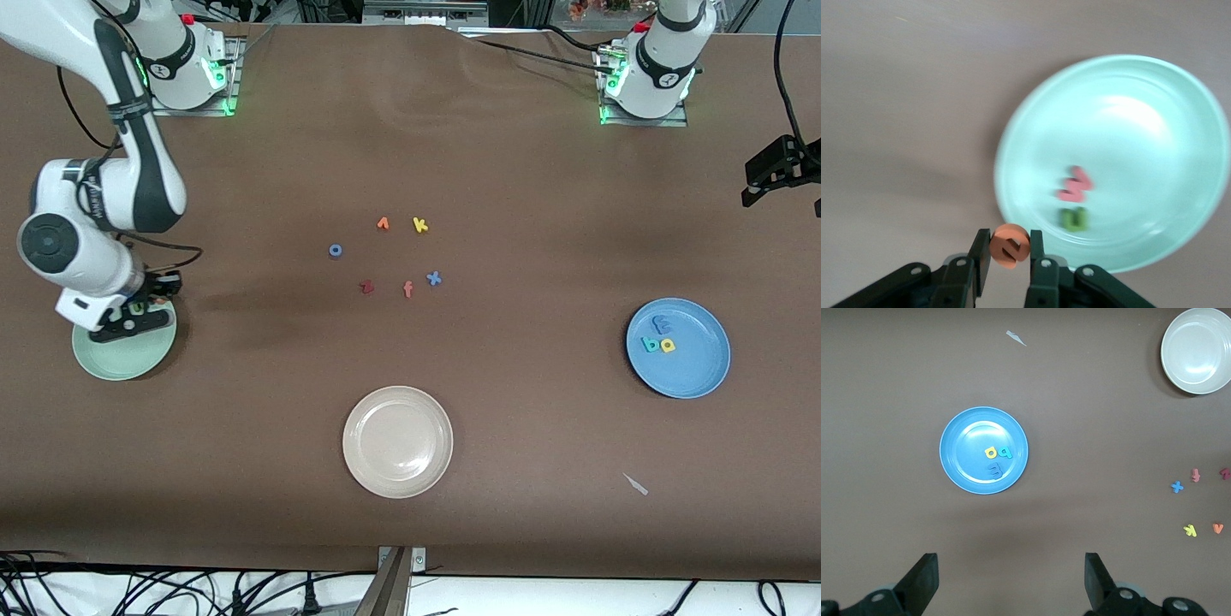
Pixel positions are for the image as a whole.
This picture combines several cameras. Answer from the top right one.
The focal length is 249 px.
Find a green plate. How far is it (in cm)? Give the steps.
Position in the image: (1154, 96)
Opposite edges: (1029, 94), (1201, 228)
Apparent span = sqrt((1201 - 1029)**2 + (228 - 94)**2) = 218 px
Real span ~ 20.1 cm
Depth = focal length * real span / apparent span = 249 * 20.1 / 218 = 23.0 cm
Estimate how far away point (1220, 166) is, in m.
0.215
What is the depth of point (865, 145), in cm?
22.1
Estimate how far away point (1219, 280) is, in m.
0.284
